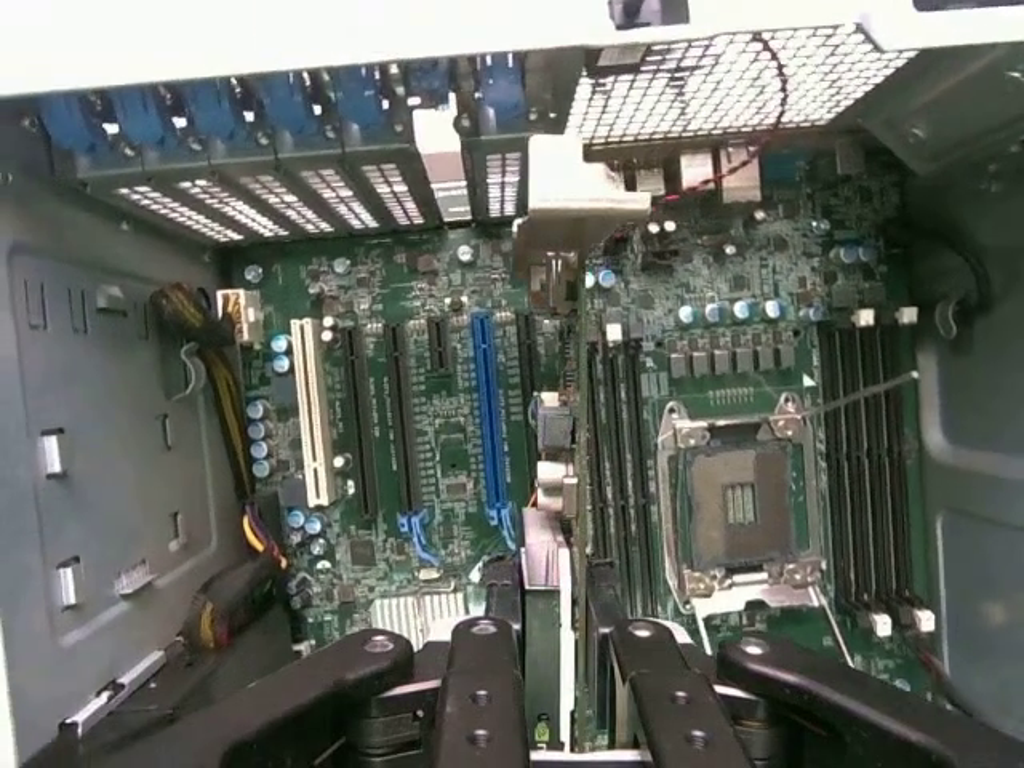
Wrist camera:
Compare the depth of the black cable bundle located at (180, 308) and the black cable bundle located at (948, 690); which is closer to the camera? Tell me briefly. The black cable bundle located at (180, 308) sits closer.
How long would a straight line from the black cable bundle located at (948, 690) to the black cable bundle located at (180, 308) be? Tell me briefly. The distance is about 37.7 cm.
